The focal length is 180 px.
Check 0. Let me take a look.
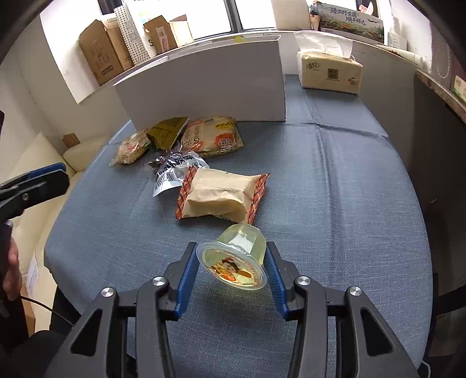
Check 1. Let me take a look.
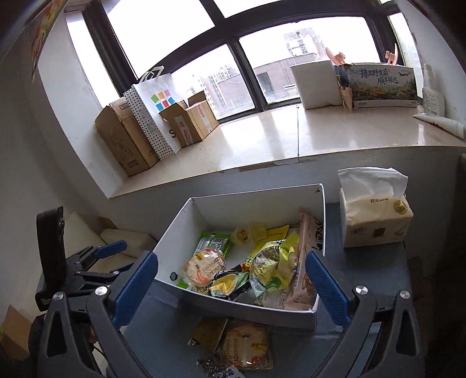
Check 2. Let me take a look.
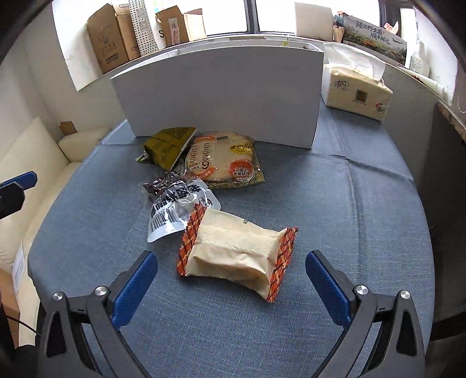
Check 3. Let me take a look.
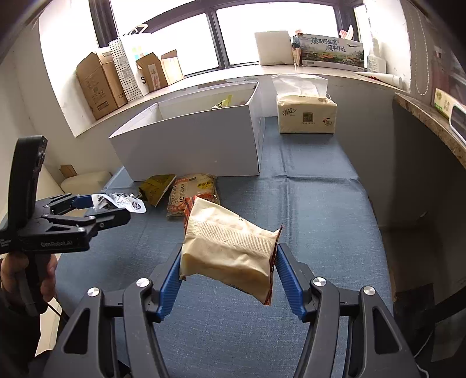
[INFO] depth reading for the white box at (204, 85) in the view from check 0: 0.21 m.
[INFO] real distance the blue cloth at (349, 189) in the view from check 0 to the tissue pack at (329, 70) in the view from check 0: 0.28 m.
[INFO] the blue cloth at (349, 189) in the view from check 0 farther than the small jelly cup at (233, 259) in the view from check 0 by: 0.05 m.
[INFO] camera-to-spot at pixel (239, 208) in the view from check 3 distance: 0.25 m.
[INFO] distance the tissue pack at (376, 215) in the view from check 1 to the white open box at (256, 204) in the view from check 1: 0.23 m.
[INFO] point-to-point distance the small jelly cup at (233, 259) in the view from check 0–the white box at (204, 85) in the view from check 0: 0.23 m.
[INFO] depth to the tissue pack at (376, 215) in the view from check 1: 0.22 m.
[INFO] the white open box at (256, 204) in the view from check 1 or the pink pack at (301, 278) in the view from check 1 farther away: The white open box.
